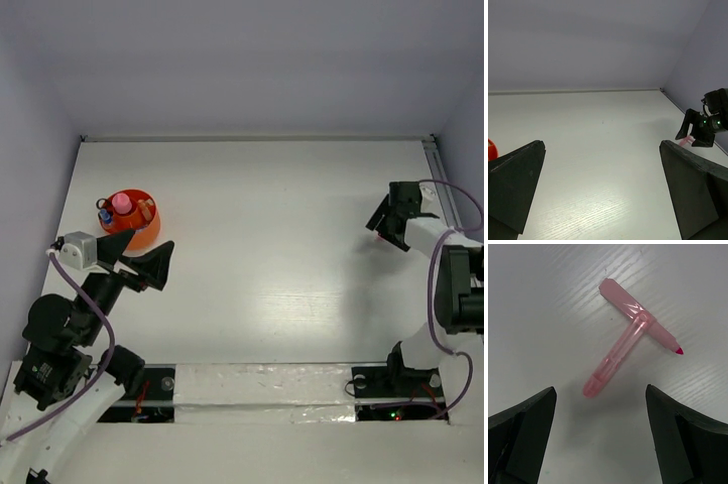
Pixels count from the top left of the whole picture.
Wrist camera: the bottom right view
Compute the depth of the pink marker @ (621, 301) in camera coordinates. 6.1 inches.
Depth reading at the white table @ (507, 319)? 6.9 inches.
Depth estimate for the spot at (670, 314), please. 6.4 inches.
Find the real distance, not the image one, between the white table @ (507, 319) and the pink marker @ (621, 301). 4.1 inches.
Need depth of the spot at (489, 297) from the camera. 6.8 inches.
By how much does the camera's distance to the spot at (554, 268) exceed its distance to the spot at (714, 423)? 3.4 inches.
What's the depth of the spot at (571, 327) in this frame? 6.7 inches.
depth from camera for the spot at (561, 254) 6.3 inches.
